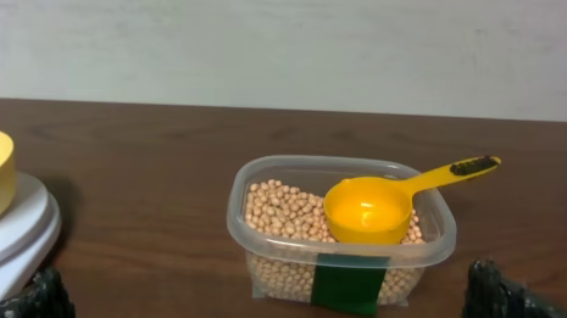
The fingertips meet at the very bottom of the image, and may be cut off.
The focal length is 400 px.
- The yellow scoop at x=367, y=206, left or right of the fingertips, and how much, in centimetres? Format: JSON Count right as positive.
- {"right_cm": 8.0}
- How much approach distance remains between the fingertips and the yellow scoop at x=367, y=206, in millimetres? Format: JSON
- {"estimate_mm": 187}
